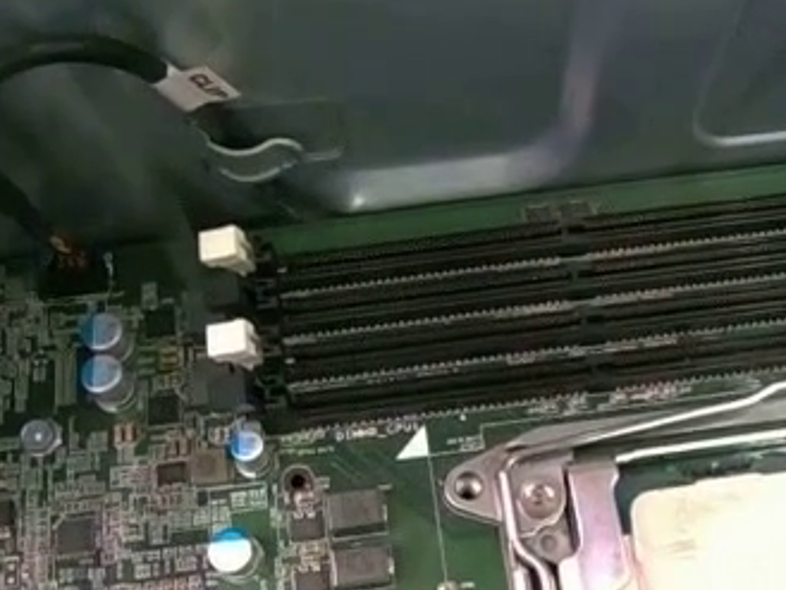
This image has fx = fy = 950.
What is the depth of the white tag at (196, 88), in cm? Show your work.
Actual span: about 1.1 cm
Edge pixels: (161, 93), (228, 85)
Apparent span = sqrt((228 - 161)^2 + (93 - 85)^2) = 67 px
Distance = focal length * actual span / apparent span = 950 * 1.1 / 67 = 15.6 cm
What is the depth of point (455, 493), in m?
0.179
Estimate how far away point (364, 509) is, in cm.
17.3
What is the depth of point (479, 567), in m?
0.176
